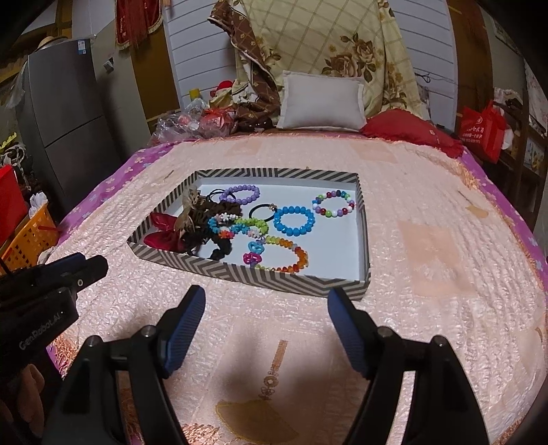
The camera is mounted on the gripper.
Query: Estimate the camera's range to the striped shallow tray seen at [247, 274]. No need to be exact. Tell me briefly.
Result: About 217mm.
Query: How far away from the viewer does the spot at [375, 192] sit? No need to be exact. Tell me briefly.
Result: Close to 345mm.
Query: Distance of the red scrunchie seen at [163, 233] from the lens? No need to be exact. Tell me briefly.
Result: About 282mm from the camera.
Query: How far are the red scrunchie seen at [163, 233] and the striped shallow tray seen at [247, 274] from each other? No need to be exact. Tell me briefly.
Result: approx 152mm
Query: Report the point-to-point distance between the spot at [375, 192] and the spot at [182, 149]. No need to be exact. Tell me briefly.
Result: Best guess: 670mm.
Query: As seen in the photo, which lies farther from the camera: the spot at [410, 257] or the spot at [414, 292]? Answer in a sentence.
Result: The spot at [410, 257] sits farther back.
